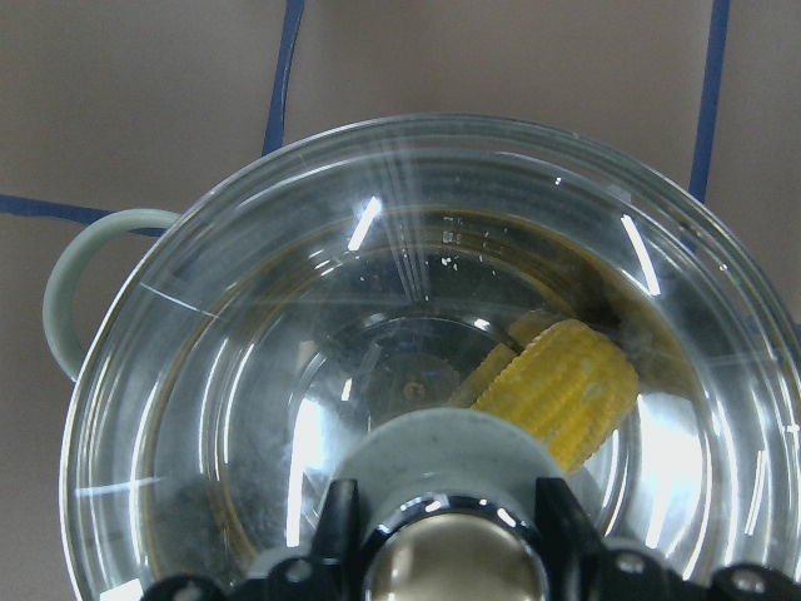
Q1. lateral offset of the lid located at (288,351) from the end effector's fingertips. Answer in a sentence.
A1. That's 0.064 m to the left.

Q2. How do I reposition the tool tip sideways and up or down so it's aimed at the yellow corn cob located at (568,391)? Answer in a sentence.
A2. Move 0.055 m to the right and 0.012 m up to align with the yellow corn cob located at (568,391).

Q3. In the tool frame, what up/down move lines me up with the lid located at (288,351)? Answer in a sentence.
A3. For the arm to point straight at the lid located at (288,351), its up/down shift in gripper coordinates is 0.023 m up.

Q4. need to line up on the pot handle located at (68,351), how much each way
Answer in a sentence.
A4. That's 0.127 m to the left and 0.035 m up.

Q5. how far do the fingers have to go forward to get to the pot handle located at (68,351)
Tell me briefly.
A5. 0.044 m in the pointing direction.

